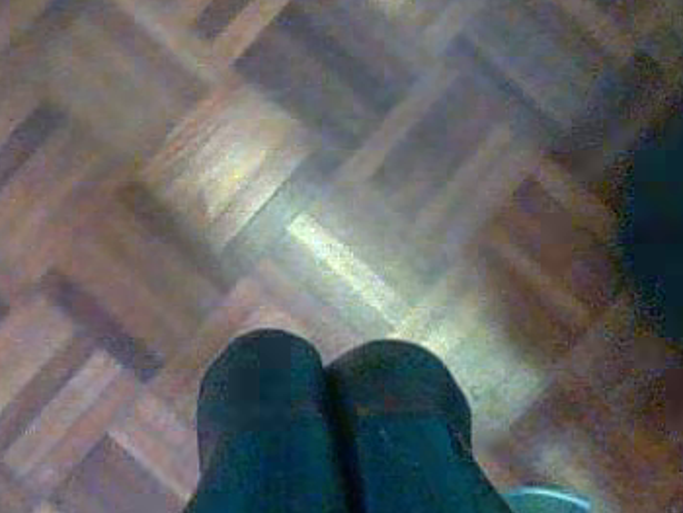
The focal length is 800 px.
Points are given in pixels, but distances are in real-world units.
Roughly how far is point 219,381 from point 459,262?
590 mm

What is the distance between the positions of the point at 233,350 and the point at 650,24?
0.696 m

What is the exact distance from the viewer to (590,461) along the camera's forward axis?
651 millimetres

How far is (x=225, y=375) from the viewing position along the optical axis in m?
0.087

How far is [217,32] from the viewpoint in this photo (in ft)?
2.199

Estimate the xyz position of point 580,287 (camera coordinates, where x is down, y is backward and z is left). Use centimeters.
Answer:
(2.8, -67.6, -19.6)

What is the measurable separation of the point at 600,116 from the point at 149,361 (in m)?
0.426

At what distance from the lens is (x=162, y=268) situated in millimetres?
634

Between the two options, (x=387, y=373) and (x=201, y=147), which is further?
(x=201, y=147)

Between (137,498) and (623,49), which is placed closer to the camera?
(137,498)

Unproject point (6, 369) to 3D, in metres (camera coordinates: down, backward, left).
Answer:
(0.092, -0.611, 0.273)

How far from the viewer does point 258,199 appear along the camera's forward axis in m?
0.654

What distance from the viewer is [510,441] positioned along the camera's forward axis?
64.8 centimetres

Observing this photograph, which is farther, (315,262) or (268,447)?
(315,262)

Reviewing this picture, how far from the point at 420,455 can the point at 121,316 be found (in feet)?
1.933

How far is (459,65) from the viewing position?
689mm

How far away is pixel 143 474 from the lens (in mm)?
610
